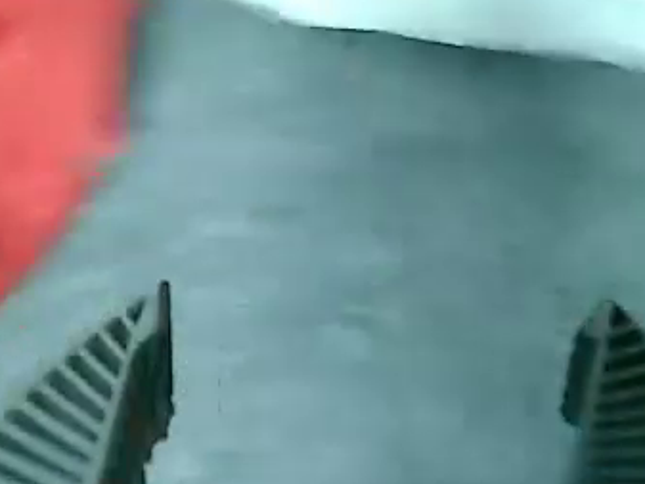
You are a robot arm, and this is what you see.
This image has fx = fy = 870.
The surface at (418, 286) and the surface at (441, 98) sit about 6 centimetres from each other.
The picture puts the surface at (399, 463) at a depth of 27 centimetres.
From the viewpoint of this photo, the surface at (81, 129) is 25 centimetres away.
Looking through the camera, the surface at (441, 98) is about 25 centimetres away.
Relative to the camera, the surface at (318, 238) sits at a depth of 26 centimetres.
